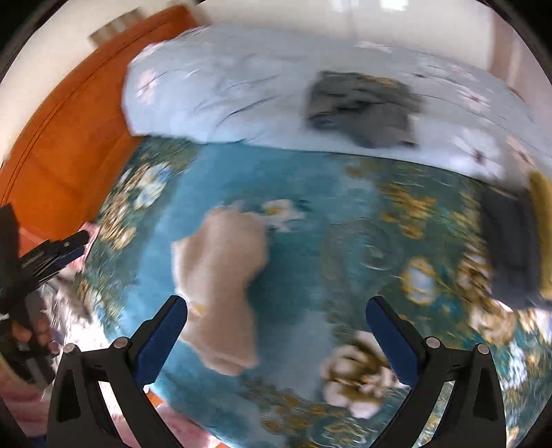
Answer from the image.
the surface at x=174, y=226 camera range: 532mm
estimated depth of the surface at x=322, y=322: 343mm
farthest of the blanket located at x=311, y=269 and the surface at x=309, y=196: the surface at x=309, y=196
